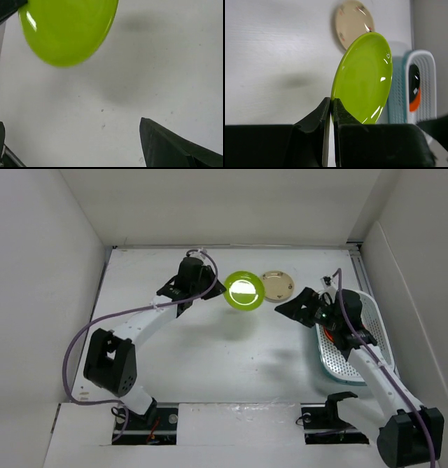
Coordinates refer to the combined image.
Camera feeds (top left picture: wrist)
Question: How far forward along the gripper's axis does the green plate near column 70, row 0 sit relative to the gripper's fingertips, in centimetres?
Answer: about 14.9 centimetres

